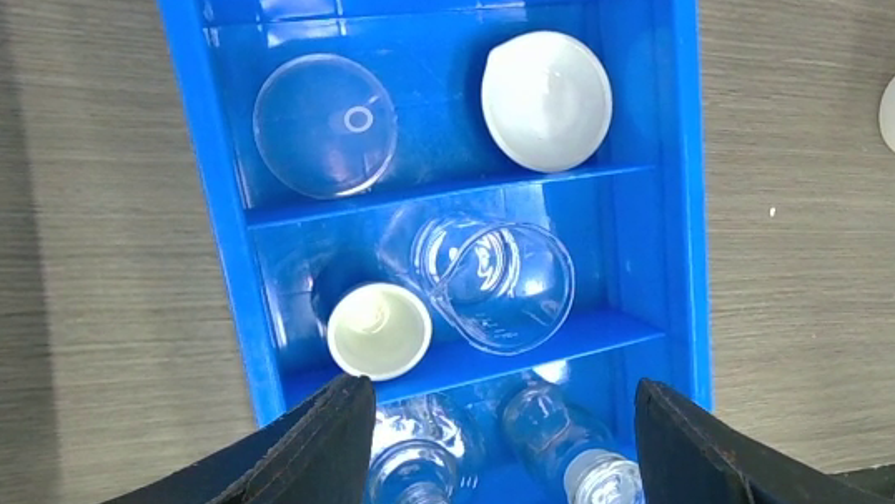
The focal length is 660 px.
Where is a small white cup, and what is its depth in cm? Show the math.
Position in the image: (380, 330)
Edge pixels: (326, 332), (431, 332)
Size in pixels = 431 − 326 = 105 px
Actual size ≈ 4.6 cm
Depth = focal length × actual size ÷ size in pixels = 660 × 4.6 ÷ 105 = 28.9 cm
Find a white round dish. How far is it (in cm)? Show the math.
Position in the image: (546, 102)
Edge pixels: (546, 30), (546, 172)
Size in pixels = 172 − 30 = 142 px
Actual size ≈ 6.6 cm
Depth = focal length × actual size ÷ size in pixels = 660 × 6.6 ÷ 142 = 30.7 cm
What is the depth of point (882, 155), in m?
0.43
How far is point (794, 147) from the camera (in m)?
0.41
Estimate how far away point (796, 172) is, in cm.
40.9
